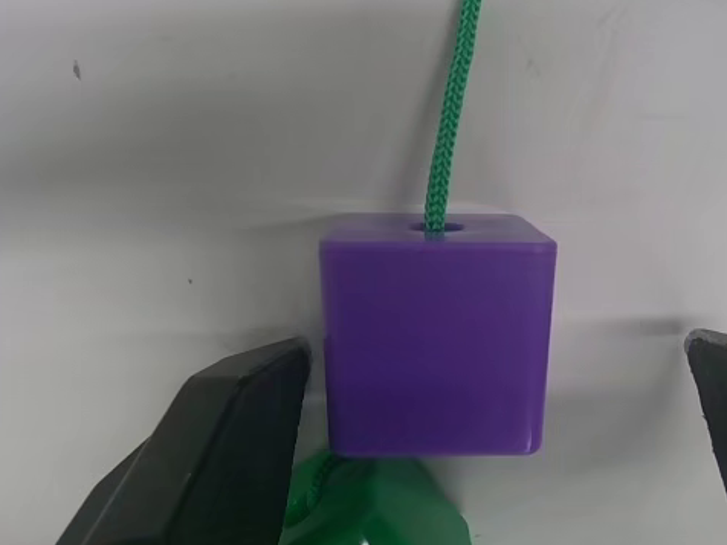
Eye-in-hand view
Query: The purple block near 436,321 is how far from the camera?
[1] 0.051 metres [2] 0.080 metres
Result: 2
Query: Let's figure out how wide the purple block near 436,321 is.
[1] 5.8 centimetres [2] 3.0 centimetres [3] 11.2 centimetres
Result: 2
